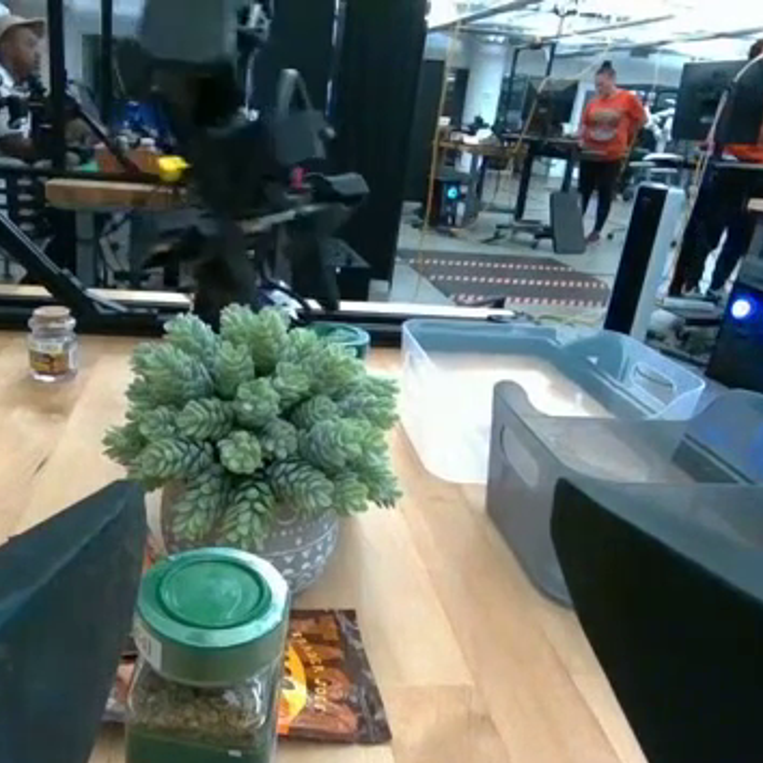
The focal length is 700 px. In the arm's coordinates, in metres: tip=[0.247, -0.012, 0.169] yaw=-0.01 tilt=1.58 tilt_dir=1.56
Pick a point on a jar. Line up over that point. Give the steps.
Jar: pixel (210, 626)
Spot straight below the gripper: below the picture
Offset right in the picture ≈ -0.028 m
Offset up in the picture ≈ 0.062 m
Picture right, in the arm's axes = (cos(yaw), sin(yaw)) = (cos(-0.01), sin(-0.01)) = (1.000, -0.010)
Picture up, in the arm's axes = (-sin(yaw), cos(yaw)) = (0.010, 1.000)
Move = offset right × picture right + offset up × picture up = -0.028 × (1.000, -0.010) + 0.062 × (0.010, 1.000) = (-0.027, 0.062) m
Target = tip + move = (0.247, -0.012) + (-0.027, 0.062) = (0.220, 0.050) m
Length of the move = √((-0.027)² + 0.062²) = 0.068 m
Lined up to begin with (within 0.02 m)? 0.068 ≥ 0.02, so no
